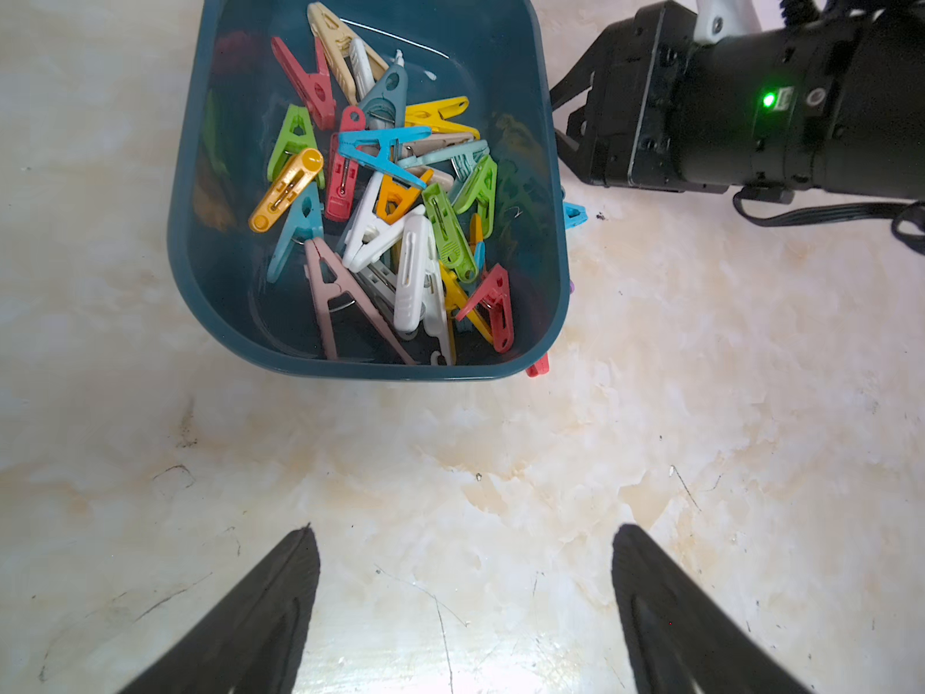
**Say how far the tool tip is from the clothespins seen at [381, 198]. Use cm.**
16.6 centimetres

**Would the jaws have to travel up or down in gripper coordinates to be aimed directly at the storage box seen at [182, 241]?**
Up

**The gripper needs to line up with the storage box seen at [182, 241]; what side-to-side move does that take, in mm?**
Left 91 millimetres

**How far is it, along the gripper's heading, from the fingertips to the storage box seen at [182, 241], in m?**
0.066 metres

